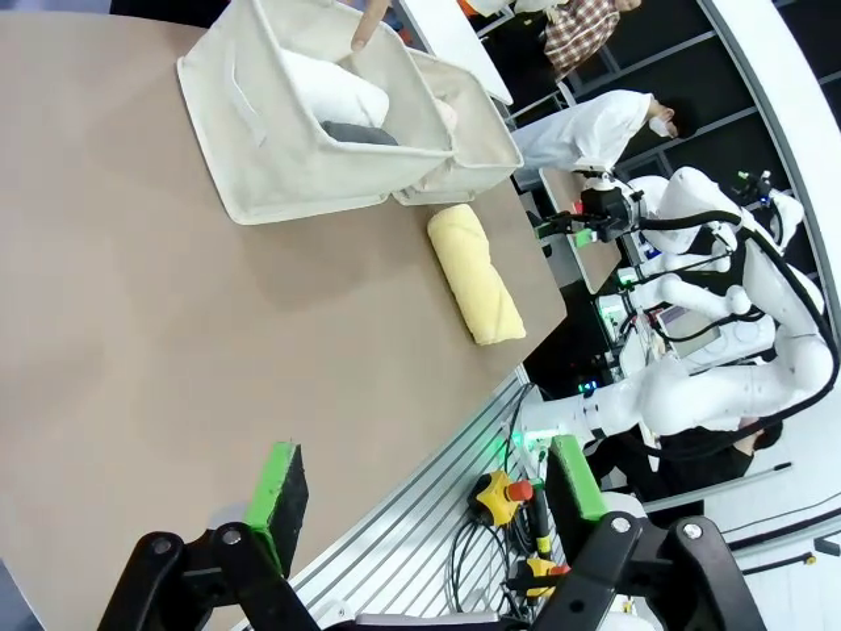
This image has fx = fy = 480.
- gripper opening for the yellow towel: 0.071 m
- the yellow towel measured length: 0.212 m
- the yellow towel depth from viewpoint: 0.688 m
